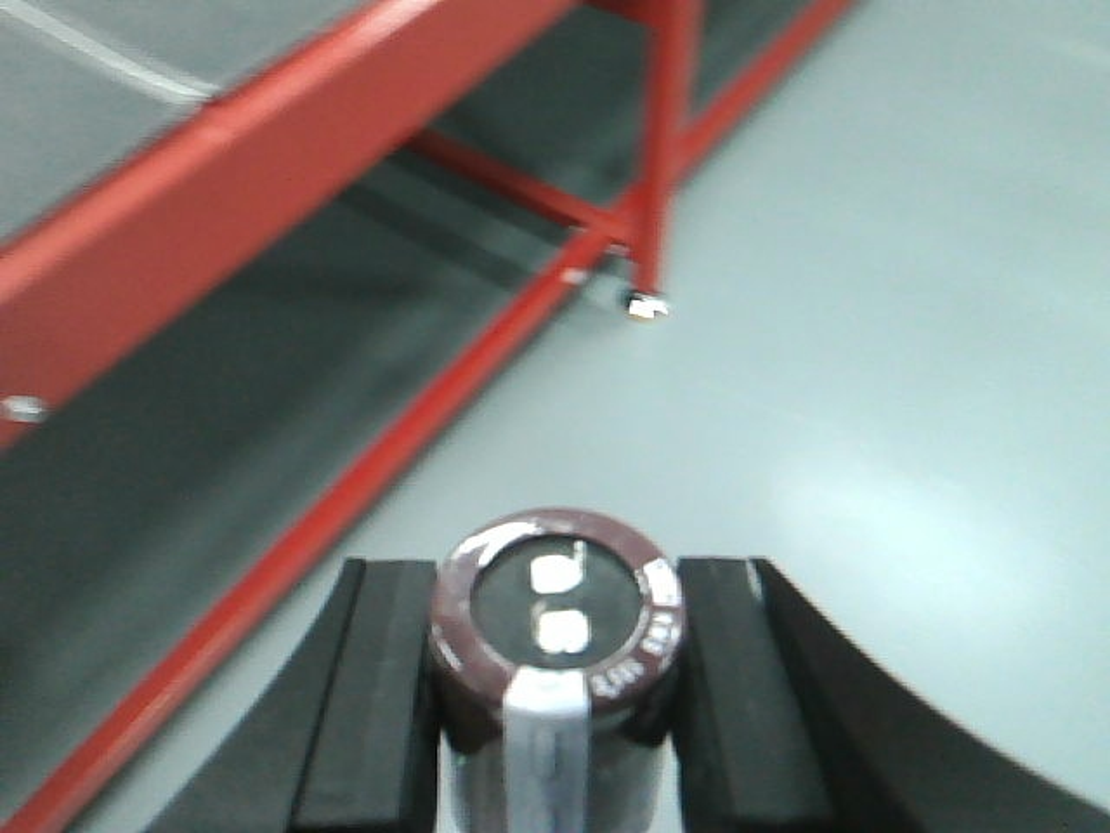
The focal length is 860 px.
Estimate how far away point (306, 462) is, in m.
1.369
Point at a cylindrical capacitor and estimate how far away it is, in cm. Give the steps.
Location: (557, 606)
Endpoints: (437, 670), (670, 670)
Size in pixels = 670 − 437 = 233 px
Physical size ≈ 2.9 cm
Depth = focal length × physical size / size in pixels = 860 × 2.9 / 233 = 10.7 cm
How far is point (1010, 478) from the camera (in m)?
1.289
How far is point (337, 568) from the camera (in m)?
1.256
